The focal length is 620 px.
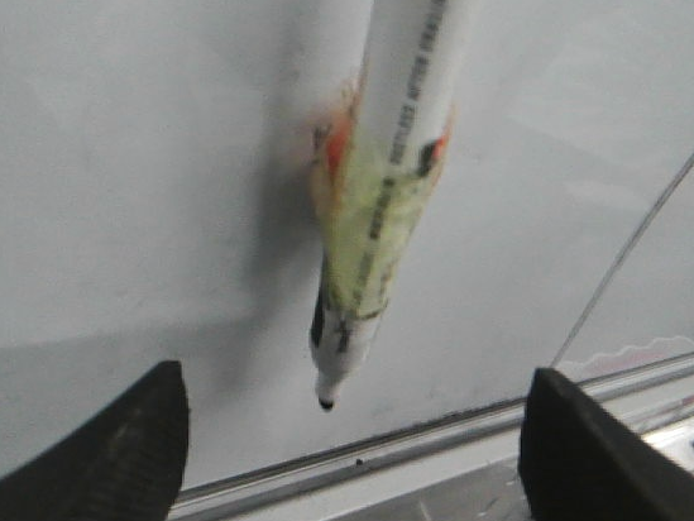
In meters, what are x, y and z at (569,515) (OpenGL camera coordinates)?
(0.034, -0.038, -0.096)

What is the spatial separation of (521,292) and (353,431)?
80mm

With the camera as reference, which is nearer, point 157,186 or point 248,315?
point 157,186

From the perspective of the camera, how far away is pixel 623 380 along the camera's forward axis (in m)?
0.32

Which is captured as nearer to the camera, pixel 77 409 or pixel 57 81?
pixel 57 81

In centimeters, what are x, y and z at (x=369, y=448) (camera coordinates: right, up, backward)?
(0.9, -7.3, -24.7)

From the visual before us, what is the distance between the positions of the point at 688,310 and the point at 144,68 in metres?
0.28

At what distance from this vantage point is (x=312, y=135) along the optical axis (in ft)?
0.39

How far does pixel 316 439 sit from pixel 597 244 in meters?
0.12

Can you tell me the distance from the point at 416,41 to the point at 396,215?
3.3 centimetres

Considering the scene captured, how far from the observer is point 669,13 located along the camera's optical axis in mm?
138

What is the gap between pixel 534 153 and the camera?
155 millimetres

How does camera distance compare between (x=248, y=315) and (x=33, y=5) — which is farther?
(x=248, y=315)

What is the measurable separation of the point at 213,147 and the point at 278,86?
16 mm

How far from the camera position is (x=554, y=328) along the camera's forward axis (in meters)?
0.24

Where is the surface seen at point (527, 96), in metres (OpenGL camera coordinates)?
(0.041, 0.037, -0.138)

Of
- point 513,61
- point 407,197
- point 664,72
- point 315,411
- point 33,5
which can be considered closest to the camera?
point 33,5

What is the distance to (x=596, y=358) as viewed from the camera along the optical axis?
28.9 centimetres

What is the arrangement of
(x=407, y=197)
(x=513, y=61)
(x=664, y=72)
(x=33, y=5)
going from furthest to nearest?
1. (x=664, y=72)
2. (x=513, y=61)
3. (x=407, y=197)
4. (x=33, y=5)

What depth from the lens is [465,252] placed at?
17.5 cm

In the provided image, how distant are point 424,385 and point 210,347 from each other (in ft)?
0.32

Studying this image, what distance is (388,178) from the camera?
10.4 cm

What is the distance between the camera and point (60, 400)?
0.15 meters
